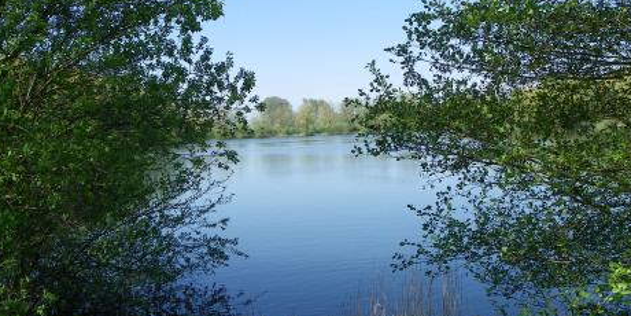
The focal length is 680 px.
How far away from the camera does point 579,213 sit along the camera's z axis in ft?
32.4

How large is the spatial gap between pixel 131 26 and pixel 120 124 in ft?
7.44

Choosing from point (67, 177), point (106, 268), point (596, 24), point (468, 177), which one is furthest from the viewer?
point (106, 268)

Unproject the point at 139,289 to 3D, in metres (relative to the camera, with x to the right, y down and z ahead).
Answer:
(-4.21, 3.12, 16.13)

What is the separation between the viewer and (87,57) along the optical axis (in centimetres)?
979

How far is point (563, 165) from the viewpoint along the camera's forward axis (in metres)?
8.75

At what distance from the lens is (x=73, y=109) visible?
370 inches

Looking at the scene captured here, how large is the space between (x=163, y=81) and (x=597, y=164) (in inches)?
261

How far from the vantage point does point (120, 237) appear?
1216 centimetres

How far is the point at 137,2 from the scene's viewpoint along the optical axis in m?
9.16

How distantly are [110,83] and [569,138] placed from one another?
23.0 feet

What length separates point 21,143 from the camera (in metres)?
7.64

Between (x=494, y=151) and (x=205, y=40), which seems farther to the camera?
(x=205, y=40)

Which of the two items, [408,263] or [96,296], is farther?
[96,296]

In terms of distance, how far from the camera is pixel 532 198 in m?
10.6

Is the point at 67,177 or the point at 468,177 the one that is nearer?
the point at 67,177

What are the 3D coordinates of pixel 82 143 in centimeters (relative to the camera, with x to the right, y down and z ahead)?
(-275, -17, 793)

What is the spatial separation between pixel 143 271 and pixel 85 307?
2.85 m

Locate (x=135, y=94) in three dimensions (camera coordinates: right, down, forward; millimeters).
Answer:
(-2948, -1041, 10957)

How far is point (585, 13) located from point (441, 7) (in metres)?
2.47

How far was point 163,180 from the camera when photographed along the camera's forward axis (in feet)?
43.4

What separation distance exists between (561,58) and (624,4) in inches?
50.1

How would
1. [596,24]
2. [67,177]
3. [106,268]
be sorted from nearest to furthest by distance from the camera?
[67,177] → [596,24] → [106,268]
